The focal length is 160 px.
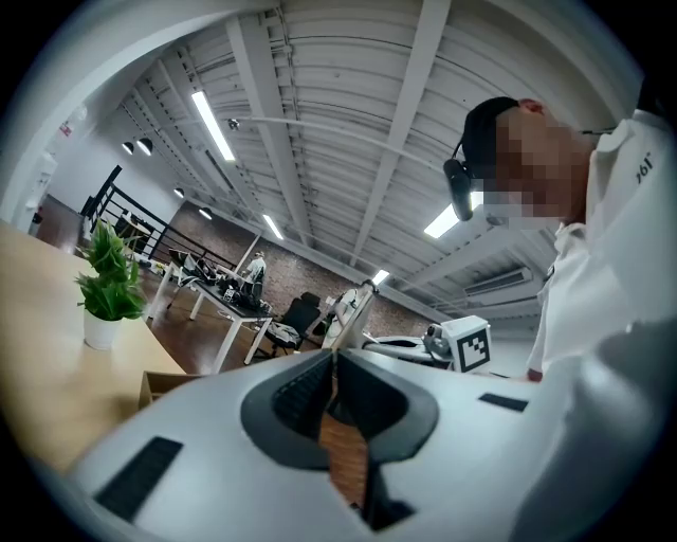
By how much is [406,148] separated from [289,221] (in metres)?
3.461

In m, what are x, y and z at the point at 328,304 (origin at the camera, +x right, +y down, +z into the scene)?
(-0.238, 1.015, 4.584)

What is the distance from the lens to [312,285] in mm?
4714

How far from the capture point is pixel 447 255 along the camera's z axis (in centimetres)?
255.4

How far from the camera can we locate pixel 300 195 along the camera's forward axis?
300.7 centimetres

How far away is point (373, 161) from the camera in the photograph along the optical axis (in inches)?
67.82

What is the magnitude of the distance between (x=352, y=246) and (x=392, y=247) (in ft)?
3.865

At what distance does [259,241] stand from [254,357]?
405.4cm

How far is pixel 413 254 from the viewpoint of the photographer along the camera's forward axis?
3.144 metres

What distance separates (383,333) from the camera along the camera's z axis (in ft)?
14.360

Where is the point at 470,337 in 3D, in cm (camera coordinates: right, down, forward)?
(17.5, 8.9, 16.5)

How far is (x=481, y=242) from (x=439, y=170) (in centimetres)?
139.6

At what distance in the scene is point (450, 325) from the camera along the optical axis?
217 mm

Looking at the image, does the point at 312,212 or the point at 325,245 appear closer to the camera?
the point at 312,212

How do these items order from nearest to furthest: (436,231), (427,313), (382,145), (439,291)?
1. (382,145)
2. (436,231)
3. (439,291)
4. (427,313)

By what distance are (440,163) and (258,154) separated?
294.2 centimetres

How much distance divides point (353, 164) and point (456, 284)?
3363 millimetres

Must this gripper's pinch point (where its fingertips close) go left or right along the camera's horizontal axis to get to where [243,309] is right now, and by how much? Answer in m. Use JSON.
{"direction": "left", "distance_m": 0.854}

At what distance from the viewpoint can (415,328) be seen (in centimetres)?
441.3

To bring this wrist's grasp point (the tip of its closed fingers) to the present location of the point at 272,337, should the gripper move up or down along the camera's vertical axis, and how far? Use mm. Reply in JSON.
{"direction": "down", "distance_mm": 773}

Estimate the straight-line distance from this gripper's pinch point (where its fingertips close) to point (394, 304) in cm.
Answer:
491.3

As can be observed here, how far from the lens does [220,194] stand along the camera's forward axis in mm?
4142

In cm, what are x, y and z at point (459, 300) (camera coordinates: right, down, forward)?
(280.6, 69.8, 309.4)

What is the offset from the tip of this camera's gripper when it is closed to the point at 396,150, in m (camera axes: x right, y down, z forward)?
(0.504, -1.076, 1.034)

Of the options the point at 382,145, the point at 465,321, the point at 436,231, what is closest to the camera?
the point at 465,321

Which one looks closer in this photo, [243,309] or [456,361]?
[456,361]

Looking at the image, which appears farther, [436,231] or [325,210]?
[325,210]
